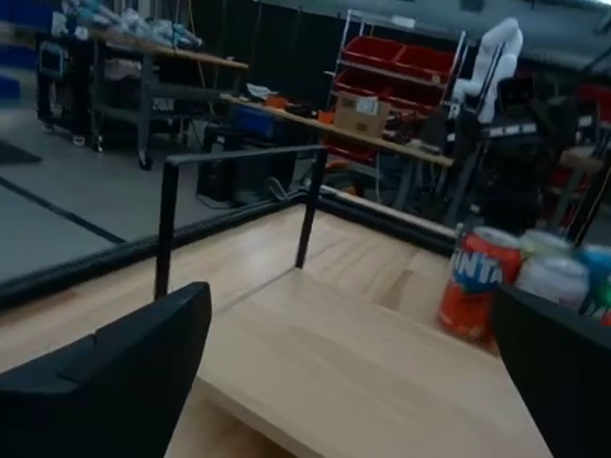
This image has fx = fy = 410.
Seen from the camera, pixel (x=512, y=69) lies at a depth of 2.21 m.
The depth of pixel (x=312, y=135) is 3.30 m.
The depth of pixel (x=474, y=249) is 0.44 m.
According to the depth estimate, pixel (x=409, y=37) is 3.69 m from the camera.
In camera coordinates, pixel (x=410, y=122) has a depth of 3.14 m.
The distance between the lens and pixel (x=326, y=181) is 2.42 m.
